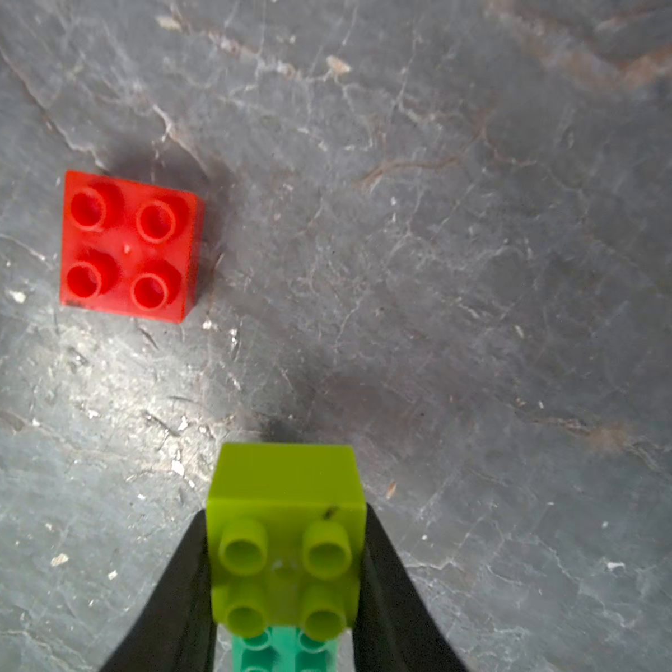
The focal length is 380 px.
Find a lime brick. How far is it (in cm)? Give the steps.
Pixel: (286, 505)
Edges: (208, 539), (363, 544)
Size in the image = sqrt((363 - 208)^2 + (544 - 539)^2) = 155 px
Actual size ≈ 3.2 cm
Distance = focal length * actual size / size in the image = 380 * 3.2 / 155 = 7.8 cm
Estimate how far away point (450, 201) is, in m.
0.12
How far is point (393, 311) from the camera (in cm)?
12.2
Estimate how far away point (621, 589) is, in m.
0.15
